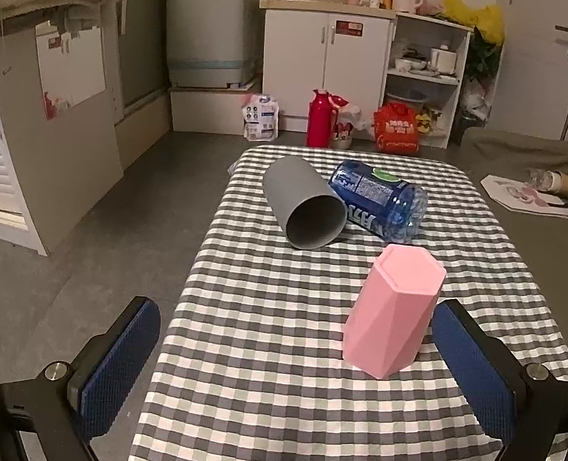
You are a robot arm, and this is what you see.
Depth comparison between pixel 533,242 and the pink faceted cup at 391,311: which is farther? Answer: Pixel 533,242
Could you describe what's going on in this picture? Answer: A few objects sit on a table with a checked cloth, including a pink faceted one standing up and a grey cylinder lying on its side. Two dark gripper fingers with blue pads reach in from the sides. Behind the table are a white cabinet, open shelves and some household items on the floor.
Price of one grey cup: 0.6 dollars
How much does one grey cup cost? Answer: One grey cup costs 0.6 dollars.
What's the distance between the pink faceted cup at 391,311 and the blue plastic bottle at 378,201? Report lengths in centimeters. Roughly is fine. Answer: 18cm
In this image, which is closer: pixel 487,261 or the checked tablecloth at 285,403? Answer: The checked tablecloth at 285,403
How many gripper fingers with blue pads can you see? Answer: Two
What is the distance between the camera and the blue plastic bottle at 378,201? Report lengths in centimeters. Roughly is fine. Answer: 36cm
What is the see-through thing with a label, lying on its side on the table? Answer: A blue plastic bottle
